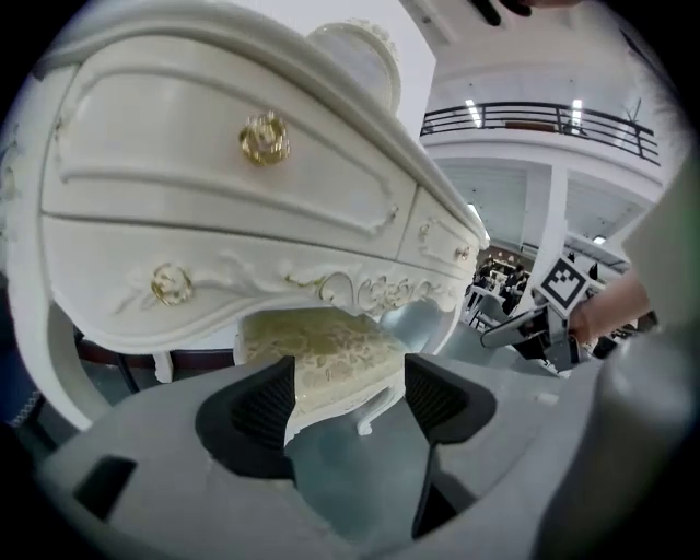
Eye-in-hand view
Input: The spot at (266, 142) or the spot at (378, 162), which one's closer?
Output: the spot at (266, 142)
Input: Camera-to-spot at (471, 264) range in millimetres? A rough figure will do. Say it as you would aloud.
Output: four hundred twenty-six millimetres
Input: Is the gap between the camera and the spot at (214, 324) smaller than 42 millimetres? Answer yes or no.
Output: no
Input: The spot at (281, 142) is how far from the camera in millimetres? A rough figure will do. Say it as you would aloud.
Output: eighty-nine millimetres
